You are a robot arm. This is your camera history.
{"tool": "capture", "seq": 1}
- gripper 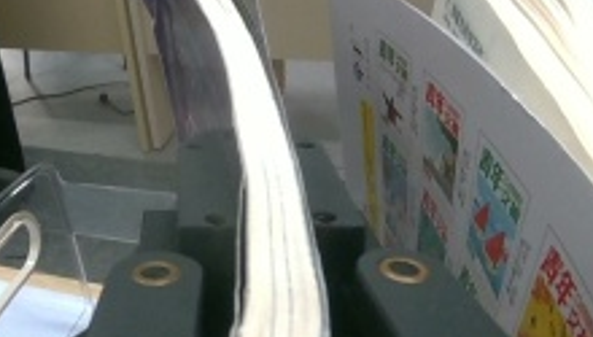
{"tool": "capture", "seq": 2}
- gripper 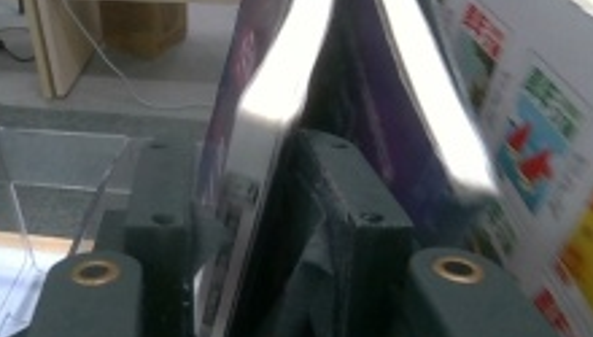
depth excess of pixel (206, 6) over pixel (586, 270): 208.9 centimeters
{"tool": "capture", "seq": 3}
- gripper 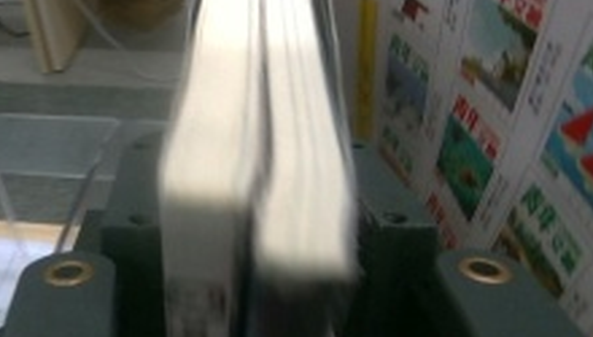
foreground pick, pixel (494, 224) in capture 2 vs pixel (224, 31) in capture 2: pixel (494, 224) in capture 2
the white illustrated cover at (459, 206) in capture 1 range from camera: 16.1 centimeters
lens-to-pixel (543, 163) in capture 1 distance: 11.6 centimeters
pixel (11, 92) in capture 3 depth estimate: 155.7 centimeters
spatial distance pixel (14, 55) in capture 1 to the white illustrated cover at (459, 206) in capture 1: 264.8 centimeters
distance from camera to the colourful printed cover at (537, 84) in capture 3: 12.9 centimeters
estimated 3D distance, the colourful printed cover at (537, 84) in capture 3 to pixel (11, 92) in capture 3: 167.7 centimeters
